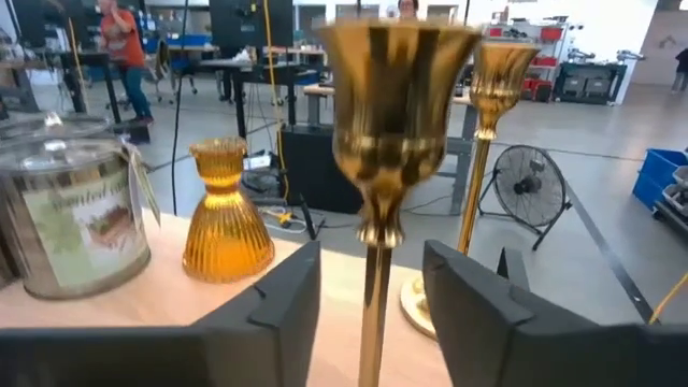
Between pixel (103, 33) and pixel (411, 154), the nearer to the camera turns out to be pixel (411, 154).
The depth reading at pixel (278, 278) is 76 mm.
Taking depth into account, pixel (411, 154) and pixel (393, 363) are 147 mm apart.
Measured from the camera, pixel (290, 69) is 2547 mm away.
